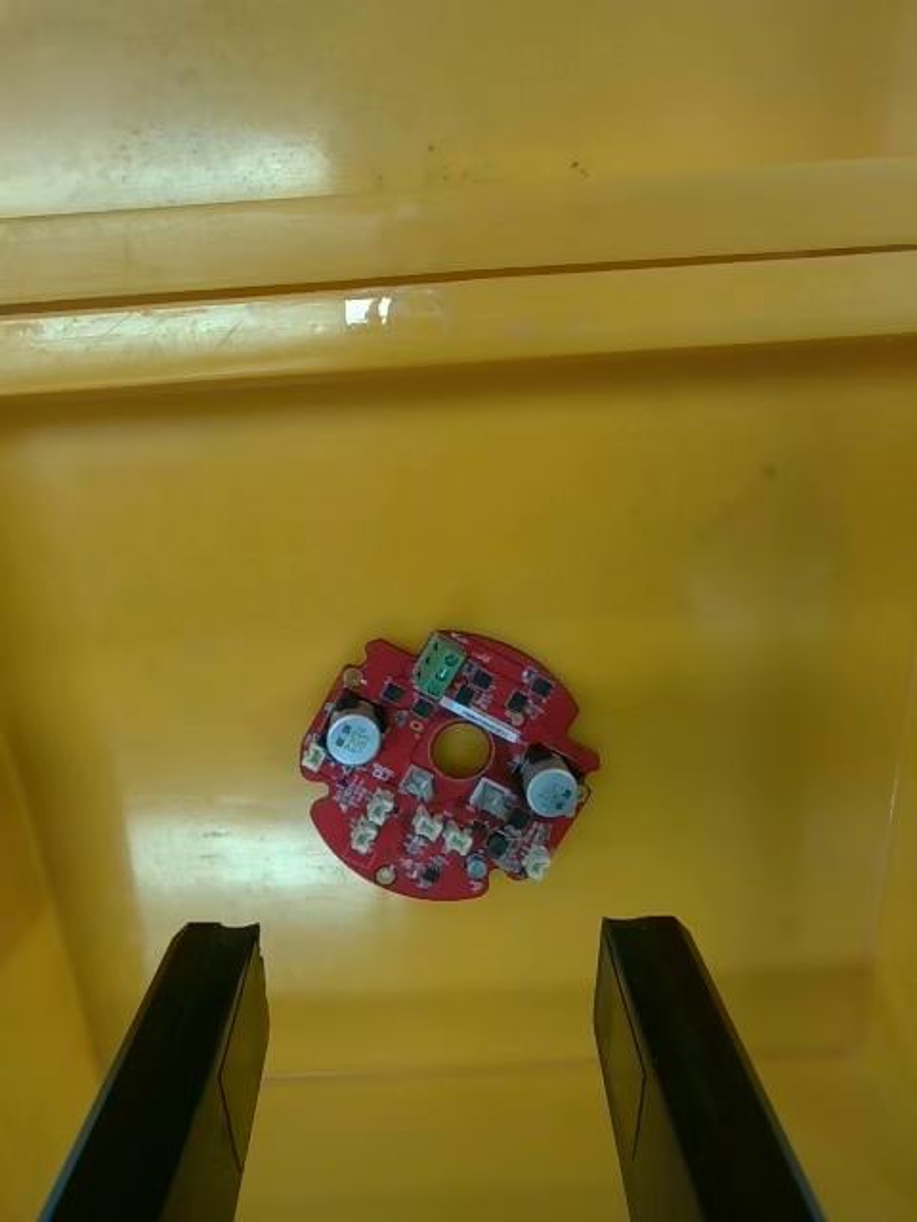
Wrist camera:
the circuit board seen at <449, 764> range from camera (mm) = 243
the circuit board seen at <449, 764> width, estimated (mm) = 88
